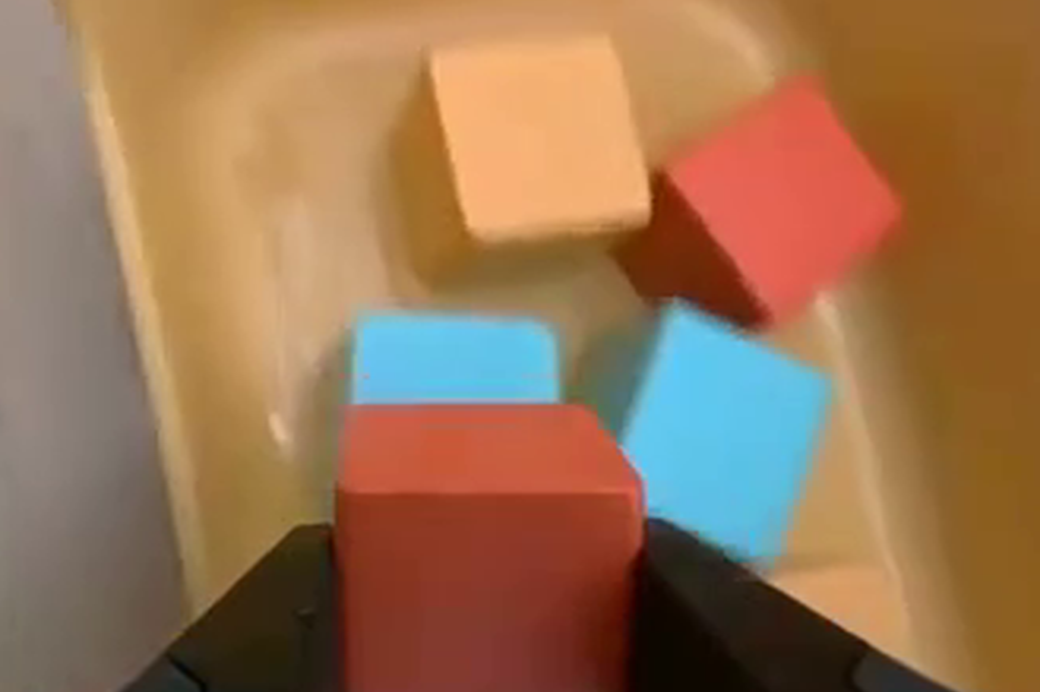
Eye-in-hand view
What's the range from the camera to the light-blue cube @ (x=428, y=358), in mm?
The light-blue cube @ (x=428, y=358) is at a depth of 141 millimeters.
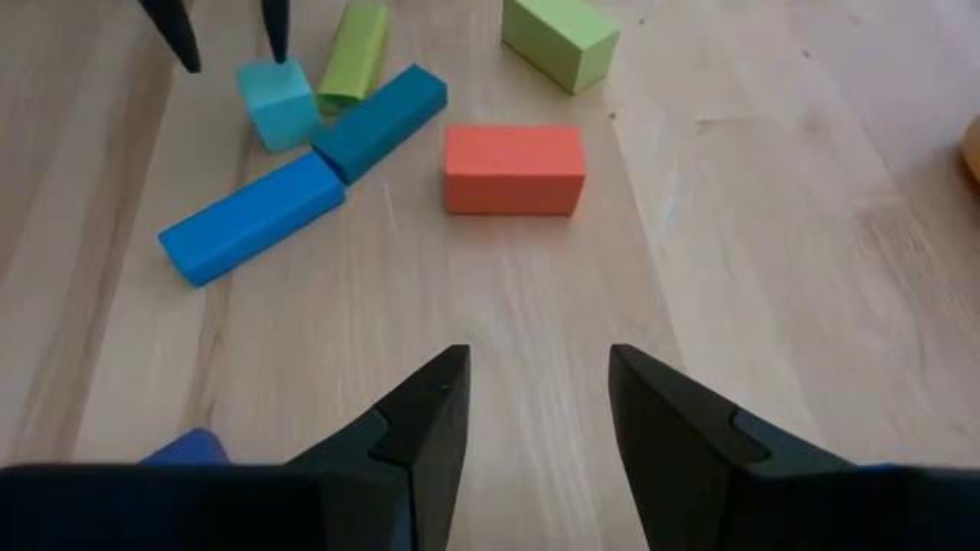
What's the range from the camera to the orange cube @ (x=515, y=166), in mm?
The orange cube @ (x=515, y=166) is at a depth of 213 millimeters.
